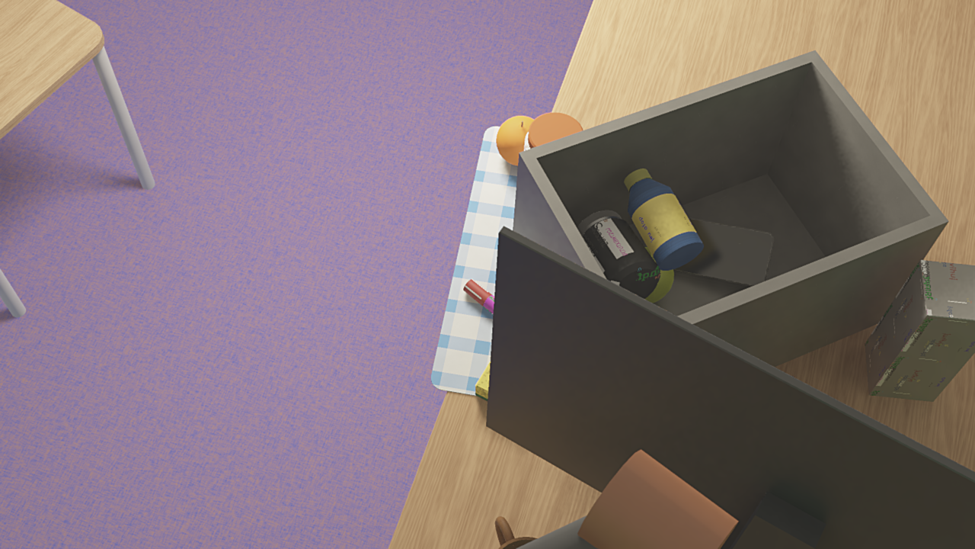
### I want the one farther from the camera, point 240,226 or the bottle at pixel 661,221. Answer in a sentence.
It's point 240,226.

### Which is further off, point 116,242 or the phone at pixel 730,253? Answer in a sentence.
My answer is point 116,242.

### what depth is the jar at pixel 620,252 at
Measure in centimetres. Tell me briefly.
Close to 128 centimetres.

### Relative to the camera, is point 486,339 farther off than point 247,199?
No.

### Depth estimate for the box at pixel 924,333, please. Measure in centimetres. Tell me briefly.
Close to 122 centimetres.

